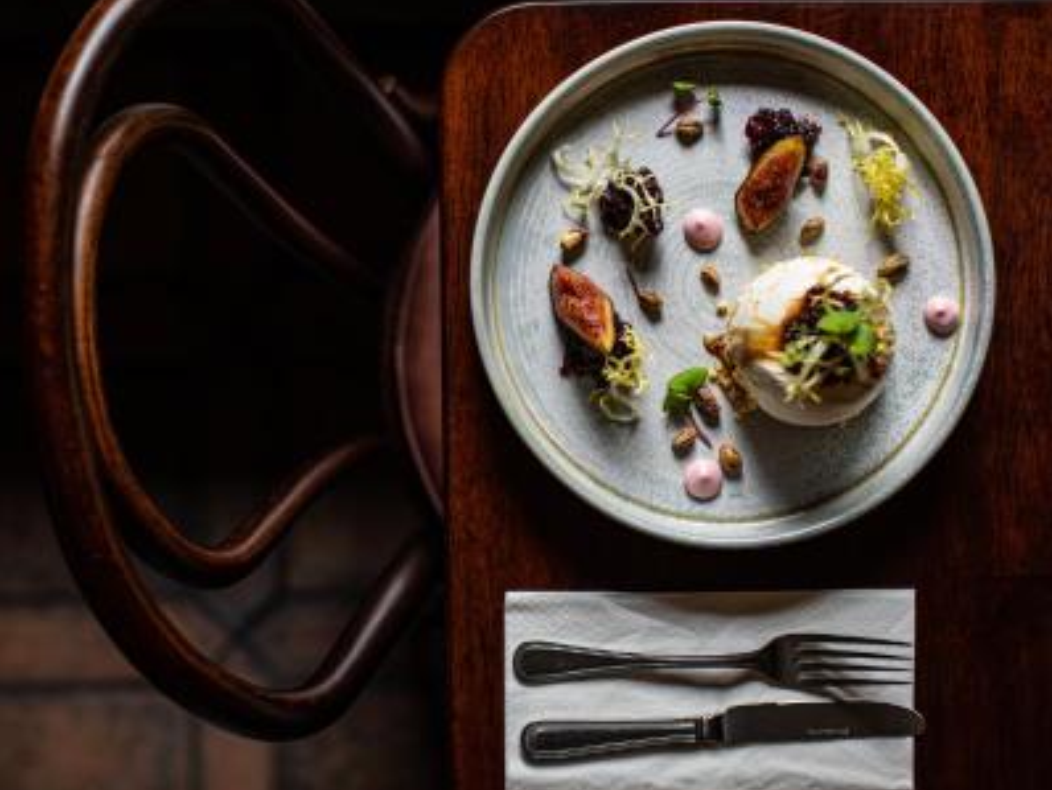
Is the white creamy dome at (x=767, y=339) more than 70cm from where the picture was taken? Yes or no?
yes
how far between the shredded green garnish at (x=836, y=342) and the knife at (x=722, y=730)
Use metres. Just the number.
0.208
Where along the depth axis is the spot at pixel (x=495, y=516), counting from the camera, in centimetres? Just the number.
95.8
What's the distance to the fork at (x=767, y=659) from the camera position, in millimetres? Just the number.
957
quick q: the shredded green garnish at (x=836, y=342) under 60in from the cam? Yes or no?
yes
